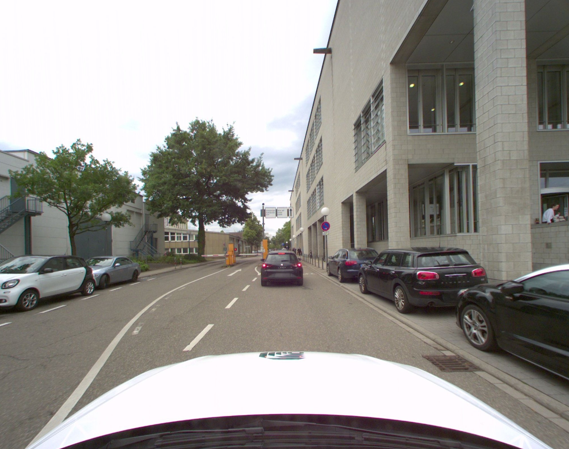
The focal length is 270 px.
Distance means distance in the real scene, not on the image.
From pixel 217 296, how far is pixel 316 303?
132 inches

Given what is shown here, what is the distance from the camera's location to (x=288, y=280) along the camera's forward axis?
1033 cm

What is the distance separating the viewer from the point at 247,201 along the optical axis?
3586 centimetres

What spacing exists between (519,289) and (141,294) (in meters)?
10.4

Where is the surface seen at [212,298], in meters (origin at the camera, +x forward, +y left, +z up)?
(8.44, 2.28, -2.32)

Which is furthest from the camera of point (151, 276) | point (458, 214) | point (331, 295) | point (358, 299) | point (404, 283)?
point (151, 276)

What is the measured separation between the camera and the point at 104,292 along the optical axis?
10.7 metres

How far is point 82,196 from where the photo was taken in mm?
14880

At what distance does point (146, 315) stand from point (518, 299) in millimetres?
6922

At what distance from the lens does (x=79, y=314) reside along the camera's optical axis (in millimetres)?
6763

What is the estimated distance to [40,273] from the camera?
7.86 metres

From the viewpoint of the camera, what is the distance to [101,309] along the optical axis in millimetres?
7195

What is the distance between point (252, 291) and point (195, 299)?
7.27 ft

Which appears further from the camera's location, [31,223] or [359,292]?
[31,223]

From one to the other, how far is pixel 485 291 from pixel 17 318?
1002 centimetres

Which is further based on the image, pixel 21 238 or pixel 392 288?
pixel 21 238

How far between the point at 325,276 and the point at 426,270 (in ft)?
30.5

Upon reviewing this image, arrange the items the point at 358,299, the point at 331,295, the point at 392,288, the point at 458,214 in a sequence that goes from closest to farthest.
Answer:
1. the point at 392,288
2. the point at 358,299
3. the point at 331,295
4. the point at 458,214

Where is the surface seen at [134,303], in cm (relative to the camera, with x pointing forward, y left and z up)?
(810, 462, -238)

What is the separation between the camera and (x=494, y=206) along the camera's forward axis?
628 cm

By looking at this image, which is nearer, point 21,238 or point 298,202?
point 21,238

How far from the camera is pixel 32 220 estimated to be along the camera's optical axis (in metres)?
19.0

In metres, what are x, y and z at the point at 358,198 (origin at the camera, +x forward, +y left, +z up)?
(17.26, -4.57, 1.52)
